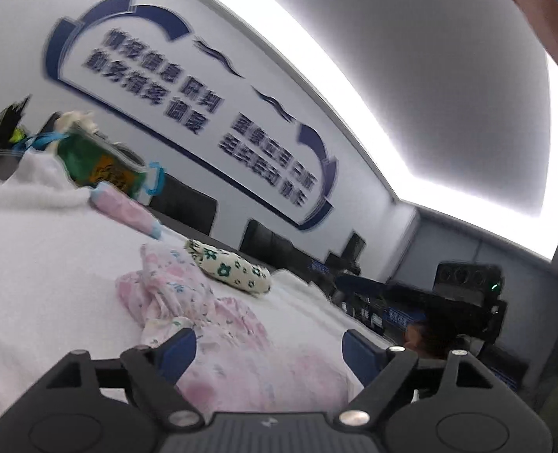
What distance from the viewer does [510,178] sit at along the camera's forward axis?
272.8 cm

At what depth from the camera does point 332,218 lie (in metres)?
4.156

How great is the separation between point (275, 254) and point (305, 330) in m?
1.643

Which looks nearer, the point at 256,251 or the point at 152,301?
the point at 152,301

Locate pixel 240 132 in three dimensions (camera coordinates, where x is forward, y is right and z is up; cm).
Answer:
(301.1, -40.8, 102.0)

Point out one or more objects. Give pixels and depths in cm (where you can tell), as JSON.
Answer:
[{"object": "white fleece blanket", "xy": [36, 264], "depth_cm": 20.6}, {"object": "pink floral garment", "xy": [208, 326]}]

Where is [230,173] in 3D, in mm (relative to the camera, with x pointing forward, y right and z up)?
(3091, -519, 580)

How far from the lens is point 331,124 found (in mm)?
3650

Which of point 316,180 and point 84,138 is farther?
point 316,180

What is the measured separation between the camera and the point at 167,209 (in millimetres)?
1805

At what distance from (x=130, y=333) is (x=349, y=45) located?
10.727ft

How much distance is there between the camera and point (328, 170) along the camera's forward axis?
151.85 inches

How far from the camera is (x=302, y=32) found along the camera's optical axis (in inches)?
102.25

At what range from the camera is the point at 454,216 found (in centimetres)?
395.0

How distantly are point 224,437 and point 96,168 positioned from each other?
829mm

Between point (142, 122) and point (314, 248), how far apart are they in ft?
9.143

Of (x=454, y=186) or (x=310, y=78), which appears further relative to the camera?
(x=454, y=186)

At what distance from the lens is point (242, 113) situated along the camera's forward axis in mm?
2958
